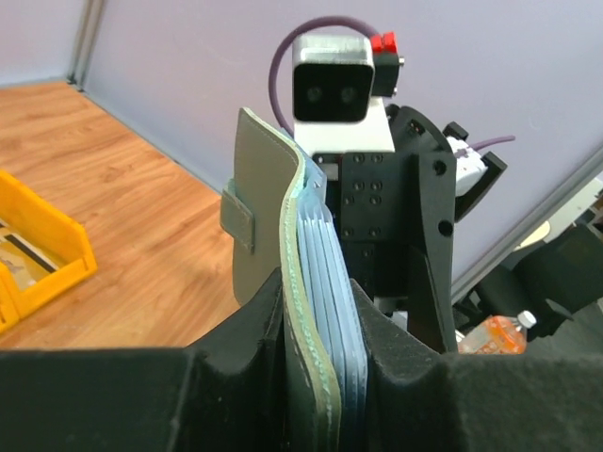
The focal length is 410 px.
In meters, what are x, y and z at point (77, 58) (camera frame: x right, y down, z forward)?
(-0.517, -0.387, 0.964)

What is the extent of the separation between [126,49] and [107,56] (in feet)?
0.188

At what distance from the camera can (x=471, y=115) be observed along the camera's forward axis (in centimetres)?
76.5

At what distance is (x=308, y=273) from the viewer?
9.7 cm

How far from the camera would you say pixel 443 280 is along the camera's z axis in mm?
187

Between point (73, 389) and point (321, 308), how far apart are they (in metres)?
0.061

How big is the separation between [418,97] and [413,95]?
0.012m

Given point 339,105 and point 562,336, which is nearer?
point 339,105

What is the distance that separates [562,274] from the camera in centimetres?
235.7

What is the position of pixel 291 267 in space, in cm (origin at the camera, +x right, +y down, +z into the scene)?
(-0.2, 1.0, 9.8)

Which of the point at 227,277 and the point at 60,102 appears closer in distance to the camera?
the point at 227,277

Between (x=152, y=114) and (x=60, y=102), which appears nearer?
(x=60, y=102)

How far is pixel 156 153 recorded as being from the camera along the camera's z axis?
0.918 meters

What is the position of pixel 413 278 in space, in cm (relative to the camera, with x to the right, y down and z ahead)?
(6.0, 2.8, 21.4)

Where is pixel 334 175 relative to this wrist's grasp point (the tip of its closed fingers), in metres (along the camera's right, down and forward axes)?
(0.012, -0.048, 0.078)

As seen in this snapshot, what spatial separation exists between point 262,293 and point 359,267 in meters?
0.115

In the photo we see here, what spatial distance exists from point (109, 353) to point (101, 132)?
0.952m

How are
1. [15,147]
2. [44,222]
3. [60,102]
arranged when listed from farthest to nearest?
1. [60,102]
2. [15,147]
3. [44,222]

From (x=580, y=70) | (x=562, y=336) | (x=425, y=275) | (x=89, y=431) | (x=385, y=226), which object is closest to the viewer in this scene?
(x=89, y=431)

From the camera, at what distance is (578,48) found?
0.667m

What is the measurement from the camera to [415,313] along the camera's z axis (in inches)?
8.14

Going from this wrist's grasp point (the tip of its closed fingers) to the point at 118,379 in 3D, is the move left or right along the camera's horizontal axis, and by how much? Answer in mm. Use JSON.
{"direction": "left", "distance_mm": 22}

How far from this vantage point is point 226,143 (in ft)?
3.159

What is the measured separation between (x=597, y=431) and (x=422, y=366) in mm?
40

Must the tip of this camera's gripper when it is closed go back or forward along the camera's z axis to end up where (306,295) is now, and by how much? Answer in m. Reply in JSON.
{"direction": "back", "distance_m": 0.057}

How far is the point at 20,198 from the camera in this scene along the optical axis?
569mm

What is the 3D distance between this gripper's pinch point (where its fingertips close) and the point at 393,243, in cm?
9.1
